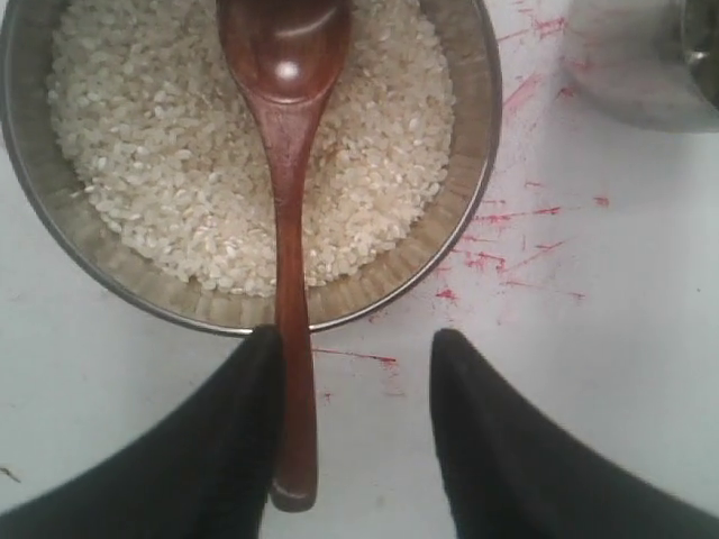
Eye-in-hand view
Move the jaws to point at the steel bowl at (446, 213): how far each way? Tell me briefly.
Needs 3.1cm right and 1.7cm up to point at the steel bowl at (446, 213).

Looking down the gripper's axis, how far ahead of the tips is the small steel cup at (640, 69)? Tell me briefly.
9.0cm more.

Measured only along the gripper's pointing direction, how far away from the fingertips is the reddish-brown wooden spoon at (290, 224)? Tell me briefly.
6.4cm more.

how far ahead of the gripper tips is the steel bowl at (446, 213) along its axis
Tell me briefly.
Still 7.3cm.

In the wrist-mounted camera's frame, is an up or a down shift needed to point at the reddish-brown wooden spoon at (290, 224)? Tell me briefly.
Camera frame says up.

From the wrist camera, does the reddish-brown wooden spoon at (290, 224) show up left or right of the gripper? Tell me briefly.
I'd say left.

Does the small steel cup at (640, 69) appear on the right-hand side relative to the gripper? (Y/N)
Y.

